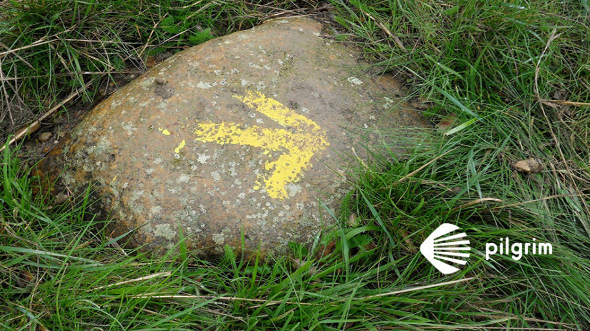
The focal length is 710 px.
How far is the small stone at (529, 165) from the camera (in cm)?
77.5
